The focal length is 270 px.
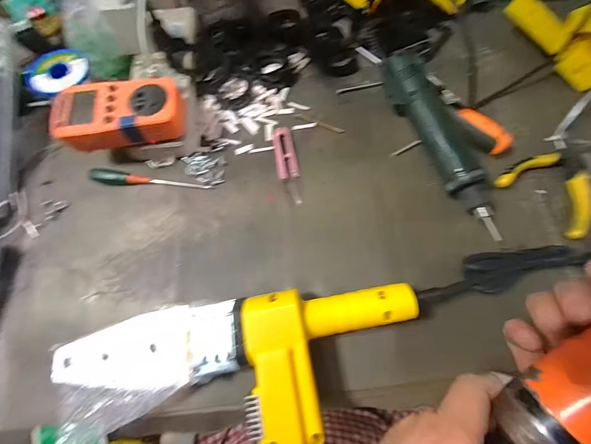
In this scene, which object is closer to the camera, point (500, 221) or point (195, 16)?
point (500, 221)

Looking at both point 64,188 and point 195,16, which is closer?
point 64,188

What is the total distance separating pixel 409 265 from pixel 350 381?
0.13 meters

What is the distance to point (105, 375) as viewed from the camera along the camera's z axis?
24.5 centimetres

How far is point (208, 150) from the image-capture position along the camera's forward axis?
338 millimetres

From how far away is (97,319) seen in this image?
0.888ft

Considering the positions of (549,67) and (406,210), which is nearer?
(406,210)

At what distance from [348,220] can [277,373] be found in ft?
0.56

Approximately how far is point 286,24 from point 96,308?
17.12 inches

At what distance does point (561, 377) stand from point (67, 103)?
17.55 inches

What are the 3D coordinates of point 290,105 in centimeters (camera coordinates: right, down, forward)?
(-0.6, -15.5, 35.8)

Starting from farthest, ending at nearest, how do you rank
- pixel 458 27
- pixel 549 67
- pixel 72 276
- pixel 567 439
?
1. pixel 458 27
2. pixel 549 67
3. pixel 72 276
4. pixel 567 439

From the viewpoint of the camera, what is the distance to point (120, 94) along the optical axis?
287 mm

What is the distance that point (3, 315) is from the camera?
0.912 ft

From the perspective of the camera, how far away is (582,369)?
0.13 meters

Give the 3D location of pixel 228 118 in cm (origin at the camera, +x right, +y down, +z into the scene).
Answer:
(-8.8, -13.5, 35.2)

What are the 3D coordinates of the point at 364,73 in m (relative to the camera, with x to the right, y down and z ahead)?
(0.095, -0.204, 0.373)

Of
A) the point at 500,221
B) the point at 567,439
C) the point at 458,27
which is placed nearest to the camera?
the point at 567,439

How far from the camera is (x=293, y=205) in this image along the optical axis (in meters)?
0.32

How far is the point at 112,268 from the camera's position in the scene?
29.3cm

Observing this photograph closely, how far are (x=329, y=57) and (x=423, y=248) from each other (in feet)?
0.94

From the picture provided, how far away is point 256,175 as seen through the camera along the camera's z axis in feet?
1.07

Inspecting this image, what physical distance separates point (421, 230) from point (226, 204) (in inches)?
8.72
